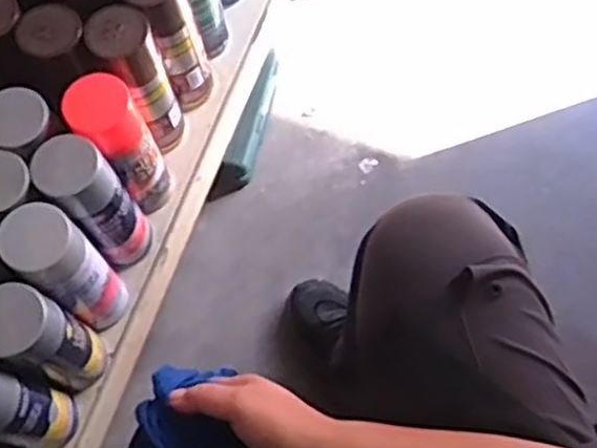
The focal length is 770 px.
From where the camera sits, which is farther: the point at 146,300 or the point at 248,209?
the point at 248,209

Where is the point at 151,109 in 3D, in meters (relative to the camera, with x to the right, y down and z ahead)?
(-0.156, -0.122, 0.827)

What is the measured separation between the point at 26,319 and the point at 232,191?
440 mm

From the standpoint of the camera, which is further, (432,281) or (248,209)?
(248,209)

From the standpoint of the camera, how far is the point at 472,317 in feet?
1.60

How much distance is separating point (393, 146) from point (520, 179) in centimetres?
182.8

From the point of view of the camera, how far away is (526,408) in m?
0.48

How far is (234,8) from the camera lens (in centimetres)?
97.0

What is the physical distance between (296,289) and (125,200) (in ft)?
0.96

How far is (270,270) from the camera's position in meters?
1.02

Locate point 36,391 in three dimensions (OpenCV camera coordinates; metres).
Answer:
(-0.239, 0.153, 0.715)

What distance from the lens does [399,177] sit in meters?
1.05

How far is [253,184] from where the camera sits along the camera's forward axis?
1.06m

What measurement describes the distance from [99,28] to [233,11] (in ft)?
0.89

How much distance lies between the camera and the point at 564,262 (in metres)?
1.03

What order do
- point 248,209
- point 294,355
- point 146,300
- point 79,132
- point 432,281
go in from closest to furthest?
point 432,281, point 79,132, point 146,300, point 294,355, point 248,209

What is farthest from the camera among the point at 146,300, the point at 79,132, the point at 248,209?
the point at 248,209

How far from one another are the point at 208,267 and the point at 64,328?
0.31m

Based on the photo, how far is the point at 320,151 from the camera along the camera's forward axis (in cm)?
108.8

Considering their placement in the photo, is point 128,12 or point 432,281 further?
point 128,12

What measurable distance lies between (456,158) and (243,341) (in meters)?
0.37

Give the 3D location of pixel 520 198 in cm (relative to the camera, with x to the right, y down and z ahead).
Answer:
(30.3, -3.4, 104.2)

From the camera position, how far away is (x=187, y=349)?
3.182 feet
